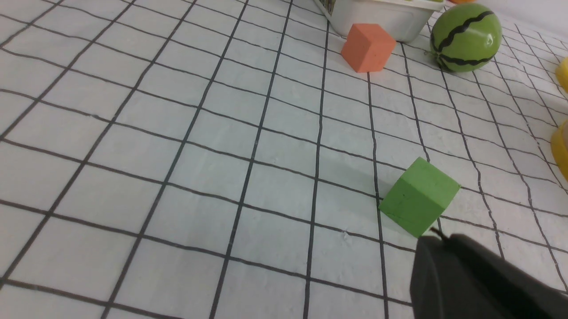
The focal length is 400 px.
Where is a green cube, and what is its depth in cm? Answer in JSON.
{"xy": [419, 201], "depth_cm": 26.8}
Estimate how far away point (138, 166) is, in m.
0.25
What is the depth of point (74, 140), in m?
0.25
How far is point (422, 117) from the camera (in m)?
0.41
